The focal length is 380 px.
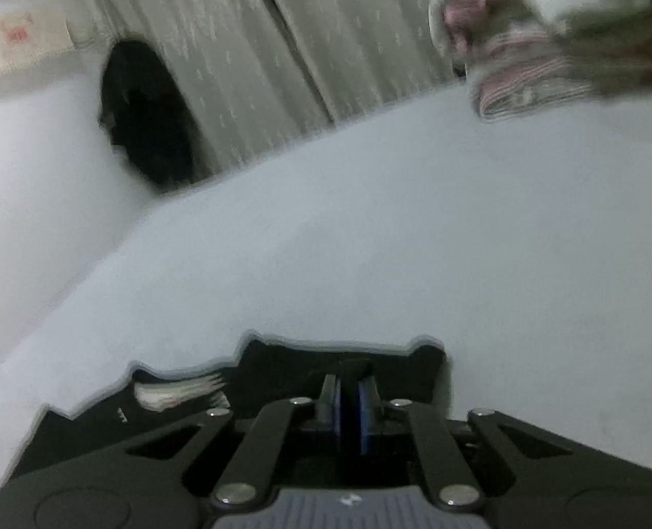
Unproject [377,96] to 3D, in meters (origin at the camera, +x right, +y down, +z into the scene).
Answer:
(0.284, -0.977, 2.049)

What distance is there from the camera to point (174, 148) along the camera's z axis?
226.3cm

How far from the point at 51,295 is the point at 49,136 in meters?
0.966

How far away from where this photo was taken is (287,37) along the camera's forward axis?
197.2 centimetres

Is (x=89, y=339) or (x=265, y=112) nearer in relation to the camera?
(x=89, y=339)

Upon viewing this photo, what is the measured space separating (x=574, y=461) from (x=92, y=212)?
248.0cm

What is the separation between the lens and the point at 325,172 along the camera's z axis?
71.0 cm

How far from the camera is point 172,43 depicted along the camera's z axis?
6.881 feet

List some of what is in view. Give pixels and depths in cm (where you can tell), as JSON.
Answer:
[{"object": "dark garment", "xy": [150, 112], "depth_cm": 212.0}, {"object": "white wall", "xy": [12, 168]}, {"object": "small pale cloth", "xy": [12, 45]}]

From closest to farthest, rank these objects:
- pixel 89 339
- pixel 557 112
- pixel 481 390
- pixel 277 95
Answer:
pixel 481 390 → pixel 557 112 → pixel 89 339 → pixel 277 95

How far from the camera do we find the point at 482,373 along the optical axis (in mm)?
177

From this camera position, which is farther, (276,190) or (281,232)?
(276,190)

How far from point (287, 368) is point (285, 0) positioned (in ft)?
7.537

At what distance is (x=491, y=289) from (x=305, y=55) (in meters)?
2.190

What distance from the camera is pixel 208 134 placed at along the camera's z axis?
240.4 centimetres

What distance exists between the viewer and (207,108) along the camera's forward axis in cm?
230.9

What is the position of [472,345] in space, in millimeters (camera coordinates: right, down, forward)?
(81, 44, 196)

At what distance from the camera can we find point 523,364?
16.8 cm
